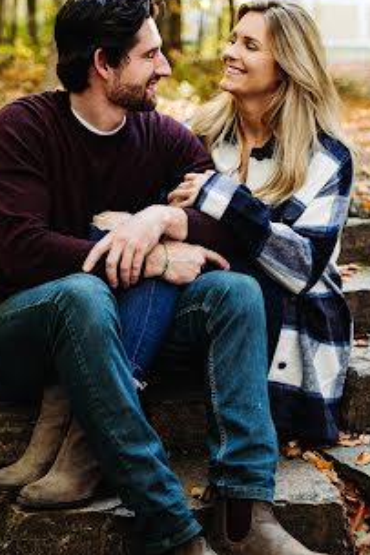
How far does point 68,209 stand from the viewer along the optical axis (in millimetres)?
3156

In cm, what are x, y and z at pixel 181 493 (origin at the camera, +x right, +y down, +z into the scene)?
(-1, 61, 264)

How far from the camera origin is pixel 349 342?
3.35 m

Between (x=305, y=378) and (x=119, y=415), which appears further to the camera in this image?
(x=305, y=378)

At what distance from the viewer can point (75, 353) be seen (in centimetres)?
267

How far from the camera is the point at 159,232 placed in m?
2.96

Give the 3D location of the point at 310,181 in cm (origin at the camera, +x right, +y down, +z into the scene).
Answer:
(46, -35, 327)

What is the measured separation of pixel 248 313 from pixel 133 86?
895 millimetres

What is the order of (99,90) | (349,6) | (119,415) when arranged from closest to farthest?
(119,415) < (99,90) < (349,6)

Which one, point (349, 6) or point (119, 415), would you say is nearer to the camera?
point (119, 415)

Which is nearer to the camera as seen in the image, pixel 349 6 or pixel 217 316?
pixel 217 316

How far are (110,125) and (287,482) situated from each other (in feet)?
4.46

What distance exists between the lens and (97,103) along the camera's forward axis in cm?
315

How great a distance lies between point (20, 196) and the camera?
2966 millimetres

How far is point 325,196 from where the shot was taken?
324cm

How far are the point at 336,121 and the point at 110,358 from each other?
1370 millimetres

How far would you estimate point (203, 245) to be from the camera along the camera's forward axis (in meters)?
3.07

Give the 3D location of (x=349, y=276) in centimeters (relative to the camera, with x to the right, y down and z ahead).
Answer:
(74, -1, 412)

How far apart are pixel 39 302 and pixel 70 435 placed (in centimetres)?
42

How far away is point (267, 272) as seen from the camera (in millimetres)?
3137

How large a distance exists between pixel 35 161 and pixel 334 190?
1.07 meters

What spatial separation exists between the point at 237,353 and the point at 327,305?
66 centimetres

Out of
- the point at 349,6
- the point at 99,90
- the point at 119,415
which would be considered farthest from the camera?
the point at 349,6
